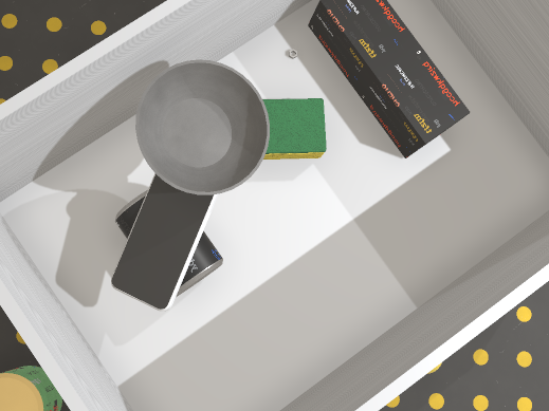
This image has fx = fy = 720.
Input: How far off is the bowl at (202, 127) from whoever took this picture? Round it. Say it as you would aloud.
Output: seventy-four centimetres
Input: How far off is the box at (386, 64) from whoever took this picture? Round it. Say it as you would aloud.
Output: eighty-two centimetres
Input: How far off is the spot at (199, 274) from whoever took this picture? Round it. Say it as you would aloud.
Output: seventy-six centimetres
Input: How far off is the spot at (203, 64) from whoever took this picture? Round it. Say it as you would aloud.
Output: seventy-two centimetres
